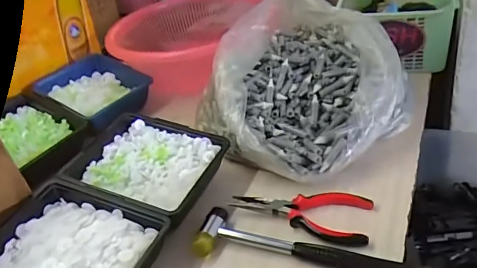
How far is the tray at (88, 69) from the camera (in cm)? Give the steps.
Opposite edges: (32, 89), (152, 79)
Real size parallel to the image plane ≈ 21.1 cm
Size in pixels = √((152 - 32)² + (89 - 79)²) = 120 px
Focal length ≈ 430 px
Depth = focal length × real size / size in pixels = 430 × 21.1 / 120 = 75.6 cm
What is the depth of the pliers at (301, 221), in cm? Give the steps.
Opposite edges: (228, 204), (373, 207)
Real size parallel to the image plane ≈ 16.4 cm
Size in pixels = √((373 - 228)² + (207 - 204)²) = 145 px
Depth = focal length × real size / size in pixels = 430 × 16.4 / 145 = 48.6 cm
